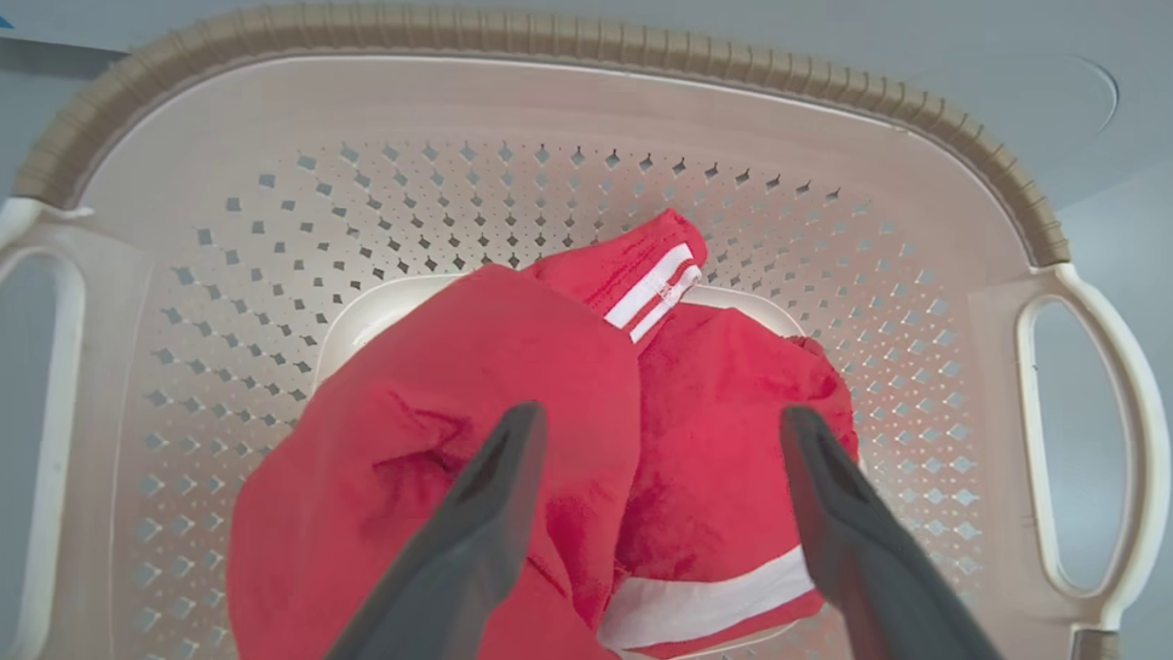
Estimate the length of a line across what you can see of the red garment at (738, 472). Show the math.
Actual size: about 11.5 cm
Edge pixels: (713, 645), (760, 325)
Size in pixels = sqrt((760 - 713)^2 + (645 - 325)^2) = 323 px
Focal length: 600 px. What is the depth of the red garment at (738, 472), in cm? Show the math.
Depth = focal length * actual size / size in pixels = 600 * 11.5 / 323 = 21.4 cm
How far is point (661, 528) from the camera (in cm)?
20.3
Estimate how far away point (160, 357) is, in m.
0.163
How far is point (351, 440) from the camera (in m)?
0.111
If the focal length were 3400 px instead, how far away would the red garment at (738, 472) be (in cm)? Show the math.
Depth = focal length * actual size / size in pixels = 3400 * 11.5 / 323 = 121.1 cm
